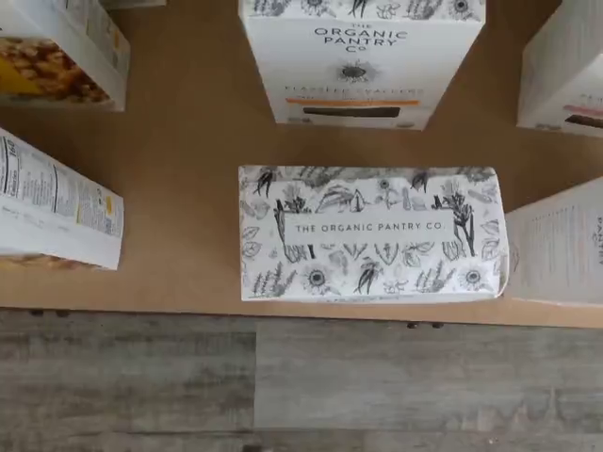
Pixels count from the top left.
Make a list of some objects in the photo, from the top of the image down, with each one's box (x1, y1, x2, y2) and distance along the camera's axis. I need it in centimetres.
- white floral patterned box: [239, 0, 486, 130], 33.0 cm
- white cracker box: [0, 0, 130, 110], 35.2 cm
- white cracker box: [0, 129, 123, 269], 32.6 cm
- white floral patterned box: [239, 166, 509, 303], 25.9 cm

